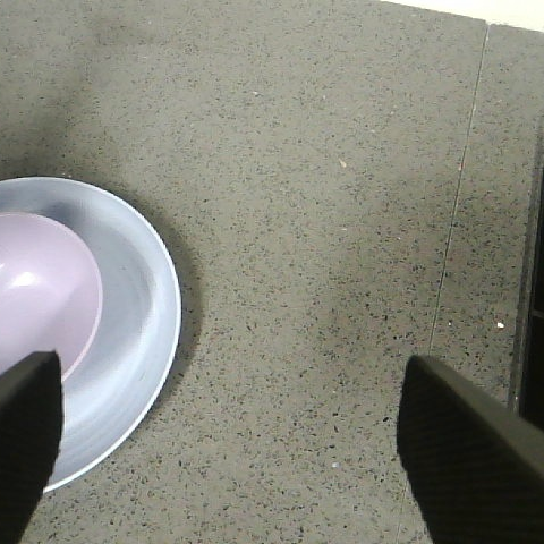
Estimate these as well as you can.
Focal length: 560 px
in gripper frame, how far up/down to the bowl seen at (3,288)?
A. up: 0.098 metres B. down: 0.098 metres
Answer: B
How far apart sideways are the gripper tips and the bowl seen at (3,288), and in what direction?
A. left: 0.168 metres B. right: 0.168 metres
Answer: A
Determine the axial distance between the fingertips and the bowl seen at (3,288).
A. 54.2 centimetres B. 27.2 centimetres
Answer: B
